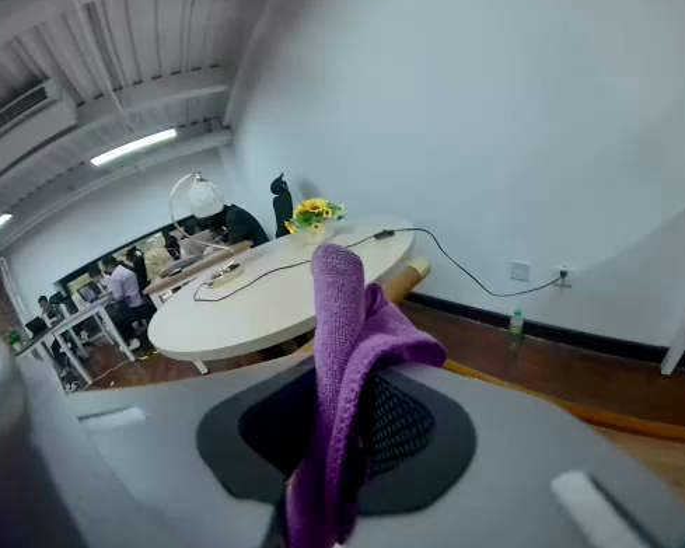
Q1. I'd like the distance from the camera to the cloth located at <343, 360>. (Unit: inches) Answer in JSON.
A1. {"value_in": 3.6}

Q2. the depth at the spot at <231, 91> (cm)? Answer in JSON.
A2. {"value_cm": 190.8}

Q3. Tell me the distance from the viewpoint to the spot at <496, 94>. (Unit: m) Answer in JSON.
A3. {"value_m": 0.492}

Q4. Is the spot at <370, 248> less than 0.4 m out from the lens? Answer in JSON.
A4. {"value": false}

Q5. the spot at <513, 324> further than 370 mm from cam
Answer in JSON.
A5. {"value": true}

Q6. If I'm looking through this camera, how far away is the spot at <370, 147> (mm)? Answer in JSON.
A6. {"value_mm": 1075}

